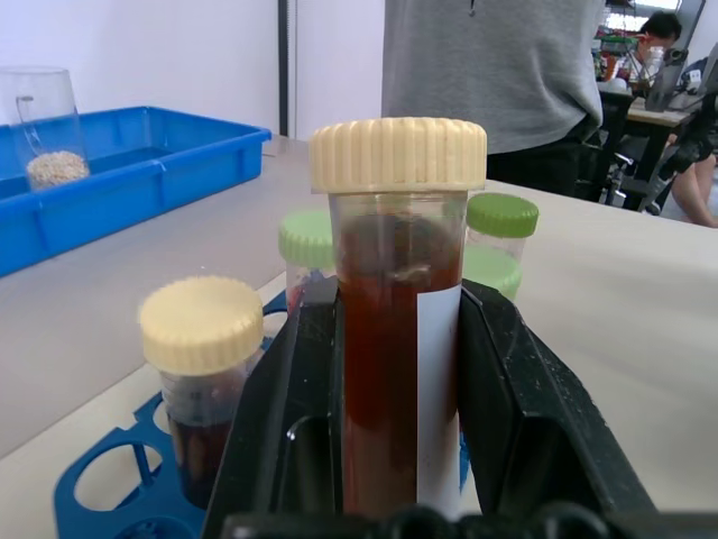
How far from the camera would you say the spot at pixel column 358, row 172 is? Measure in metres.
0.074 metres
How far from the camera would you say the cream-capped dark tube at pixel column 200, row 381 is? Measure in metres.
0.121 metres
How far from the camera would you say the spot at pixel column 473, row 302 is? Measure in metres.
0.080 metres
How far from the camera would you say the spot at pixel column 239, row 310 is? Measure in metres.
0.125 metres
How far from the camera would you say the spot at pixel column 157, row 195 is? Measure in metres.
0.439 metres
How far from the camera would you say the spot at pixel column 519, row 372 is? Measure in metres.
0.064 metres
